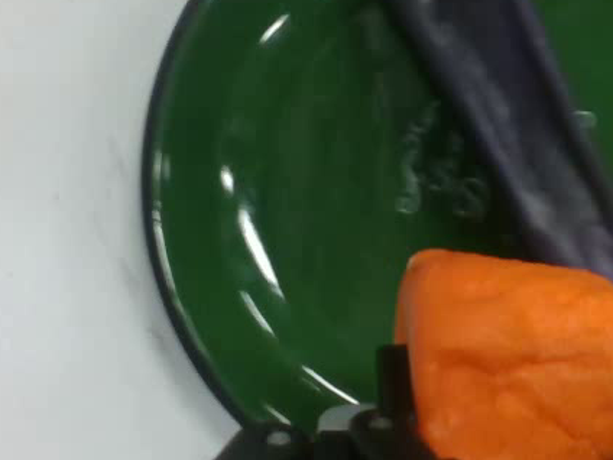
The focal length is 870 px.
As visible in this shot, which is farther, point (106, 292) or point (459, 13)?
point (106, 292)

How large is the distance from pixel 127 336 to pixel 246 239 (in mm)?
54

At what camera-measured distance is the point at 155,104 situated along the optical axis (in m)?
0.282

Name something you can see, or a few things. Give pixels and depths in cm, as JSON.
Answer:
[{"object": "green plate", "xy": [286, 219], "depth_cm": 29.0}]

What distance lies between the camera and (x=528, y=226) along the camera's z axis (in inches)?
10.09

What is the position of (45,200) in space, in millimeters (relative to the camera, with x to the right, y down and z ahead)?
(-90, -10, 311)

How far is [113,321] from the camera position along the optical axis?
0.999ft

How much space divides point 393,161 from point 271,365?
0.077 meters

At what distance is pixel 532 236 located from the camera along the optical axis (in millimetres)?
256

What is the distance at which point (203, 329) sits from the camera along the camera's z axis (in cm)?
27.8

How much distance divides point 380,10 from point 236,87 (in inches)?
2.11

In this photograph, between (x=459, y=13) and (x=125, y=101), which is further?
(x=125, y=101)

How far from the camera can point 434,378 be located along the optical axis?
0.483 feet

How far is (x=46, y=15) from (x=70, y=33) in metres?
0.011

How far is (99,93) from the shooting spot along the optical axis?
30.9 cm

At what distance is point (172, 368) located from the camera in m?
0.299

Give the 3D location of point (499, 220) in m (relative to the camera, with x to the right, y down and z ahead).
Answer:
(0.062, -0.003, 0.276)
